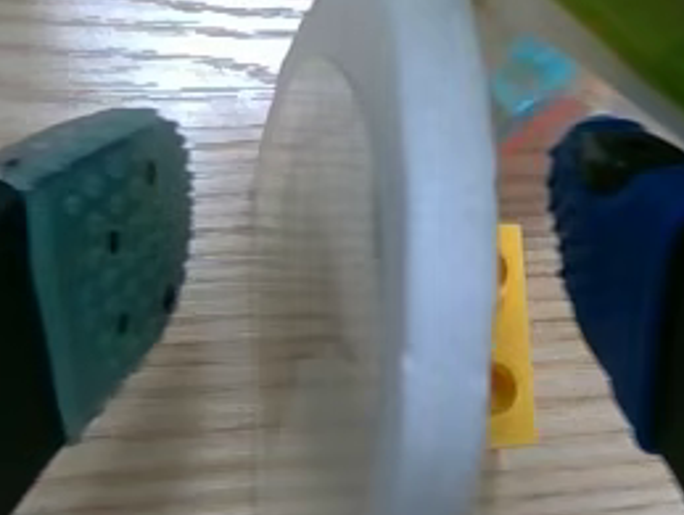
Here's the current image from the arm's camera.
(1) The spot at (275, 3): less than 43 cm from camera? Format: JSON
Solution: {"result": true}
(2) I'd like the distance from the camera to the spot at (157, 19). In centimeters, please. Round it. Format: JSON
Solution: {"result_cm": 17}
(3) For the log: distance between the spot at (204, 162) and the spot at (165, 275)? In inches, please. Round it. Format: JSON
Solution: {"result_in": 1}
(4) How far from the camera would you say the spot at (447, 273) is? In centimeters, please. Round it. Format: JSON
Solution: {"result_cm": 8}
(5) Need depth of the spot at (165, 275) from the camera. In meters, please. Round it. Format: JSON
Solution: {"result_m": 0.15}
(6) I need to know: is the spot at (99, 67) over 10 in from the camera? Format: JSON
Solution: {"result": false}
